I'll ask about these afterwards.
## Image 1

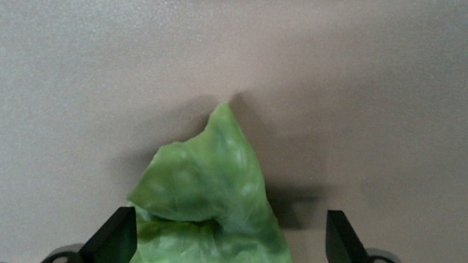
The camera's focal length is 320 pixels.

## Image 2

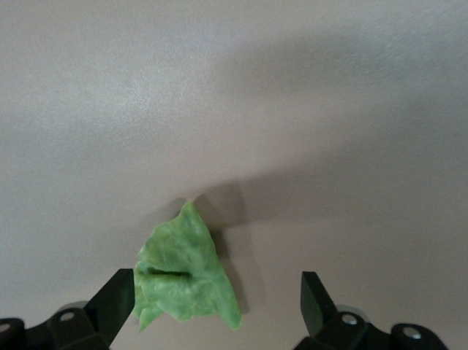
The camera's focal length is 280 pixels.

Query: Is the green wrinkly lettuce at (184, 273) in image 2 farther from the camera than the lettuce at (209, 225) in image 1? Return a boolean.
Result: True
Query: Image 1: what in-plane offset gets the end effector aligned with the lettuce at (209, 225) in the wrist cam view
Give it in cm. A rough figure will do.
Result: Left by 1 cm, then up by 1 cm
